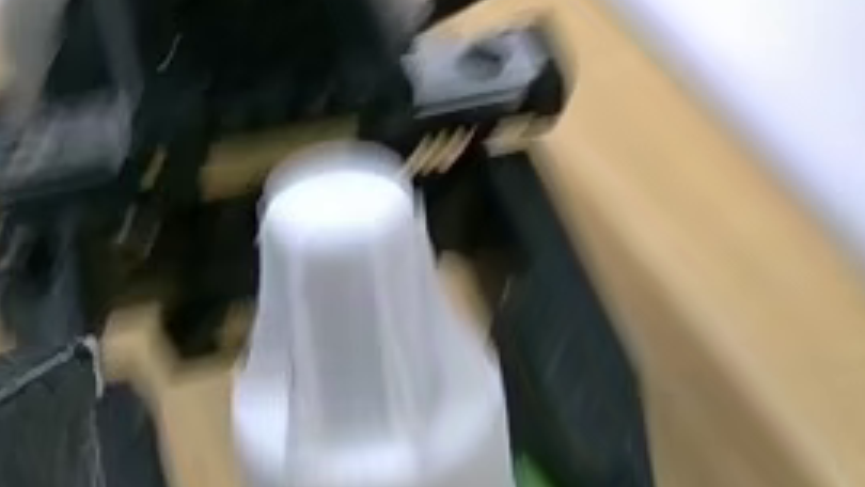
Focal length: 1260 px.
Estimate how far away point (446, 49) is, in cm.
16.5
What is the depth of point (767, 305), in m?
0.35
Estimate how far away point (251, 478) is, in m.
0.11
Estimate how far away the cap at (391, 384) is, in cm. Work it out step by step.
Real size: about 2.4 cm
Opposite edges: (232, 411), (497, 367)
Size in pixels = sqrt((497 - 232)^2 + (411 - 367)^2) = 269 px
Depth = focal length * real size / size in pixels = 1260 * 2.4 / 269 = 11.2 cm
